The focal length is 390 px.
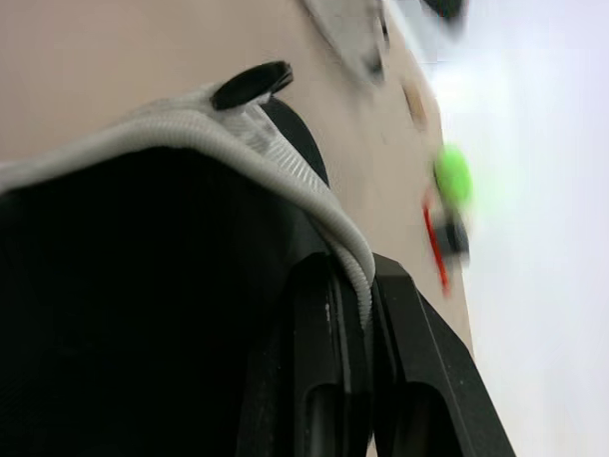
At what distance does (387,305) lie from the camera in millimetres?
65

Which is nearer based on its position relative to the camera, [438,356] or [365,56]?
[438,356]

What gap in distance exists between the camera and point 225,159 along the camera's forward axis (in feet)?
0.217

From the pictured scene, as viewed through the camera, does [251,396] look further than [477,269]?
No

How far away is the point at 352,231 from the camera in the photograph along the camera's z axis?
70mm

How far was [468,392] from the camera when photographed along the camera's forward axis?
2.26 inches

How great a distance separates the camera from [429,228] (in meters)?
0.525

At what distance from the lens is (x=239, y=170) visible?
0.067 meters

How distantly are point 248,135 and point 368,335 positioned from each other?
4.3 cm

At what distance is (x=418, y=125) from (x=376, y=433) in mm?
660

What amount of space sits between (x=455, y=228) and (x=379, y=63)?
0.234m

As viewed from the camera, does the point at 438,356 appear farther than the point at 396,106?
No

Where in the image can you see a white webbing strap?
(291,174)

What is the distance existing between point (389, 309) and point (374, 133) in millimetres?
417

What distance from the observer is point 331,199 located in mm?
70

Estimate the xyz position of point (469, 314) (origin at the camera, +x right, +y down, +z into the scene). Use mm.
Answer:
(239, 124, 558)

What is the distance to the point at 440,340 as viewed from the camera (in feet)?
0.207

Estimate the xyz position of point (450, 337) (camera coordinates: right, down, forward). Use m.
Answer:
(0.024, 0.018, 0.064)
